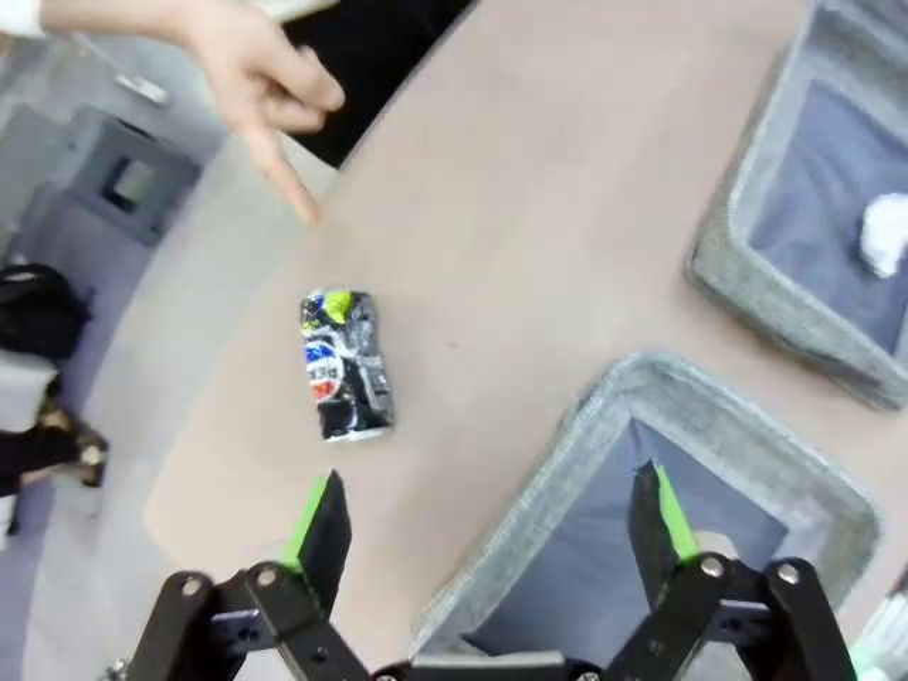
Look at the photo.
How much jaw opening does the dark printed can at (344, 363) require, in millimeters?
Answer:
Approximately 59 millimeters.
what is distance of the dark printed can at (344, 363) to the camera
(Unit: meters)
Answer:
It's 0.356 meters away.
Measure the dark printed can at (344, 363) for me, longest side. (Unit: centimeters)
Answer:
Probably 10.5 centimeters.
